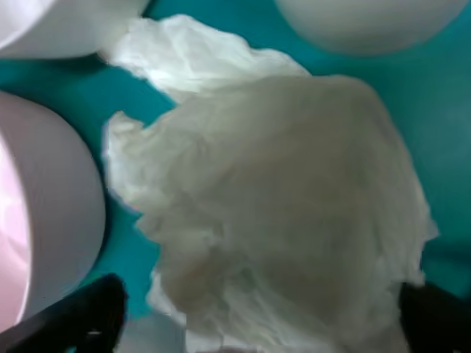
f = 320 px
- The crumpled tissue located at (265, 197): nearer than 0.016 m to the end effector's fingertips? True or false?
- False
